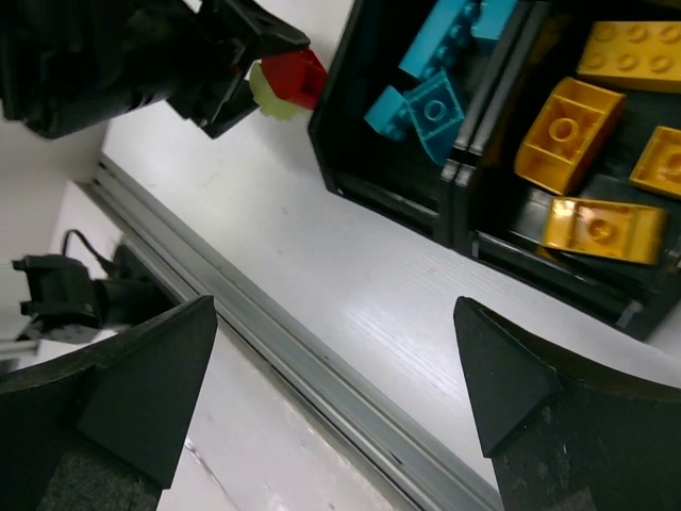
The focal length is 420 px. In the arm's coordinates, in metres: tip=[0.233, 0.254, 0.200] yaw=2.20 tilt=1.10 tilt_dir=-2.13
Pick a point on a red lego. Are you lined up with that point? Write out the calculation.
Red lego: pixel (296, 75)
Where the gripper would land if it went straight down: (494, 301)
Gap right in the picture ≈ -0.132 m
Gap up in the picture ≈ 0.182 m
Picture right, in the arm's axes = (cos(yaw), sin(yaw)) = (cos(2.20), sin(2.20)) = (-0.589, 0.808)
Picture up, in the arm's axes = (-sin(yaw), cos(yaw)) = (-0.808, -0.589)
Move = gap right × picture right + gap up × picture up = -0.132 × (-0.589, 0.808) + 0.182 × (-0.808, -0.589) = (-0.069, -0.214) m
New position = tip + move = (0.233, 0.254) + (-0.069, -0.214) = (0.164, 0.040) m
Length of the move = √((-0.069)² + (-0.214)²) = 0.225 m
Lined up (within 0.02 m)? 0.225 ≥ 0.02, so no
